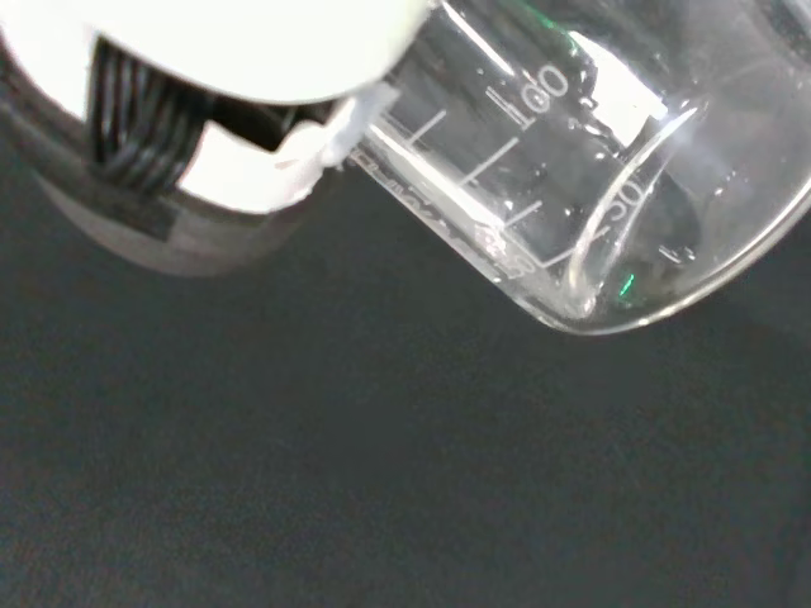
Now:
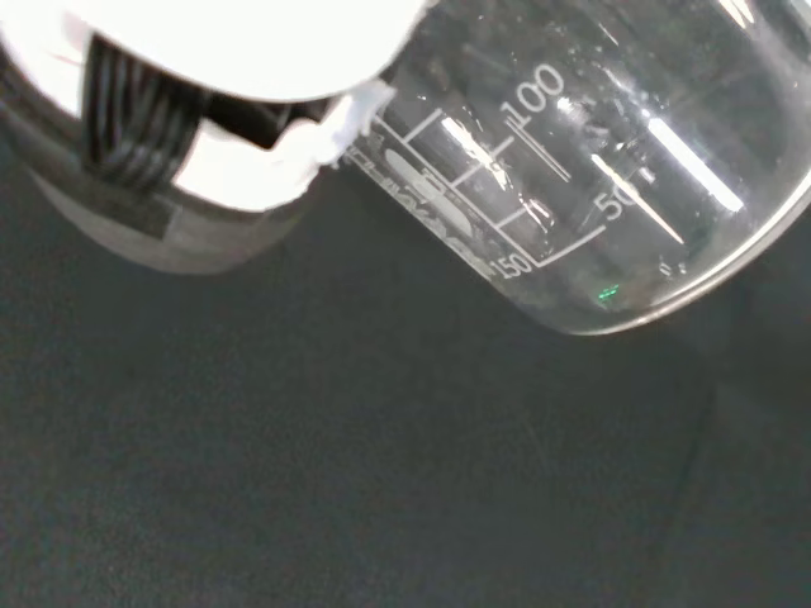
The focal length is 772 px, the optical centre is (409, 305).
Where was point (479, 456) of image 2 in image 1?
[559, 480]
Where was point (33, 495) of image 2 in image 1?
[68, 532]
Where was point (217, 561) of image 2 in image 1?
[265, 603]
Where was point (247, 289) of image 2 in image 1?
[284, 307]
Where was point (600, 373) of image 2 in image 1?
[697, 380]
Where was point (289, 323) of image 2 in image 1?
[331, 341]
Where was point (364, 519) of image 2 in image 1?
[428, 555]
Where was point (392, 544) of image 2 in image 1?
[463, 582]
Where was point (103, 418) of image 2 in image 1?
[138, 449]
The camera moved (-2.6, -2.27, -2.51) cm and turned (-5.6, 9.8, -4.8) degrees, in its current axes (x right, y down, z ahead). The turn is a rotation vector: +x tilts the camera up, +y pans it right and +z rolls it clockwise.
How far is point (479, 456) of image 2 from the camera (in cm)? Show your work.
Match in image 1: (559, 480)
Lens distortion: small
Without the rotation = (559, 480) rotated by (5.6, -9.8, 4.8) degrees = (412, 406)
Disparity in x = 412 - 479 = -67 px
Pixels from centre = 412 - 409 = 3 px
Depth = (focal length * move right - pixels from centre * move ahead) / disparity = (772 * (-2.6) - 3 * (-2.51)) / (-67) = (-2007.2 - (-7.53)) / (-67) = -1999.67 / (-67) = 29.8 cm
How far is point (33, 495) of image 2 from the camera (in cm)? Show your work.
Match in image 1: (68, 532)
Lens distortion: small
Without the rotation = (68, 532) rotated by (5.6, -9.8, 4.8) degrees = (-111, 433)
Disparity in x = -111 - 33 = -144 px
Pixels from centre = -111 - 409 = -520 px
Depth = (focal length * move right - pixels from centre * move ahead) / disparity = (772 * (-2.6) - (-520) * (-2.51)) / (-144) = (-2007.2 - 1305.2) / (-144) = -3312.4 / (-144) = 23.0 cm
